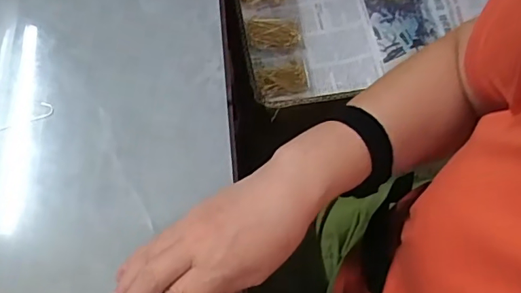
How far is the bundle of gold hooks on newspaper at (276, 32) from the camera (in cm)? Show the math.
Endpoints: (246, 33), (301, 33)
Actual size ≈ 7.8 cm
Apparent size = 301 - 246 = 55 px
Focal length ≈ 490 px
Depth = focal length × actual size / apparent size = 490 × 7.8 / 55 = 69.5 cm
